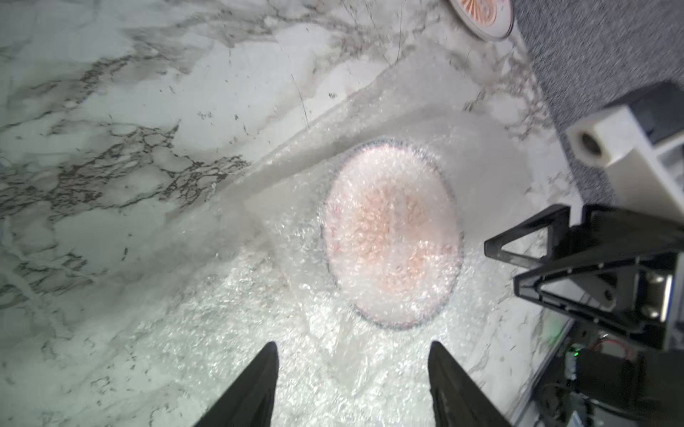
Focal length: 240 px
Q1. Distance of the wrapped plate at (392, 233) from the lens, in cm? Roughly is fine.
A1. About 26 cm.

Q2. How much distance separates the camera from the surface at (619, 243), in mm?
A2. About 144 mm.

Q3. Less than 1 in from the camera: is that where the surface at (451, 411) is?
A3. No.

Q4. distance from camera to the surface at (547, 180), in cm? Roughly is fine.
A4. About 43 cm.

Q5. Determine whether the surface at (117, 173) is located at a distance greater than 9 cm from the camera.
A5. Yes.

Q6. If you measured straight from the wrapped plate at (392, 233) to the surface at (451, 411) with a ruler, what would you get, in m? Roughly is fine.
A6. About 0.20 m.

